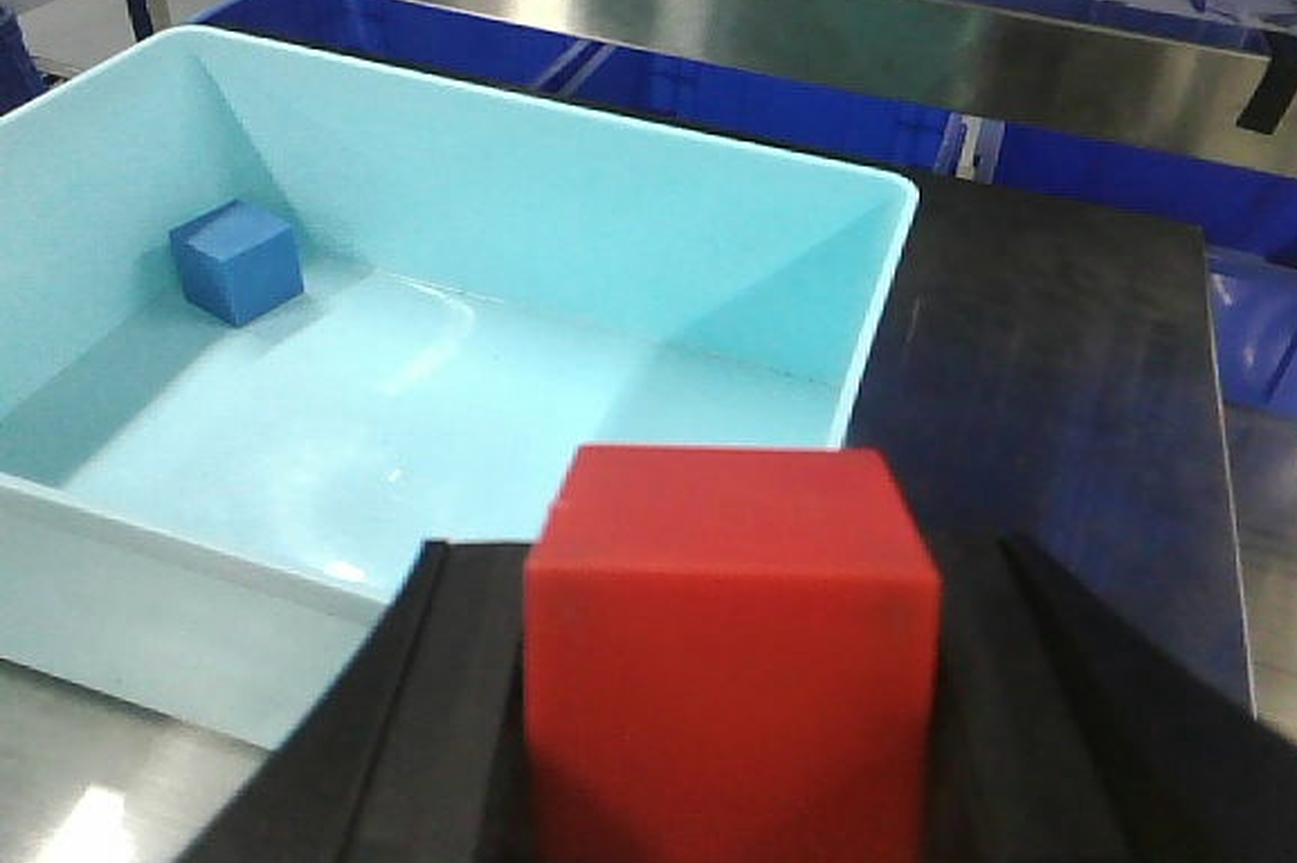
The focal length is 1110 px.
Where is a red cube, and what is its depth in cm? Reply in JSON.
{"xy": [731, 605], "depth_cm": 8.7}
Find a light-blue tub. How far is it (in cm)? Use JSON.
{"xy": [542, 277], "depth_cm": 48.4}
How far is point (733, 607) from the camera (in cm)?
8.7
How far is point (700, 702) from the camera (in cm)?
9.0
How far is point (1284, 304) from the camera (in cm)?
115.0
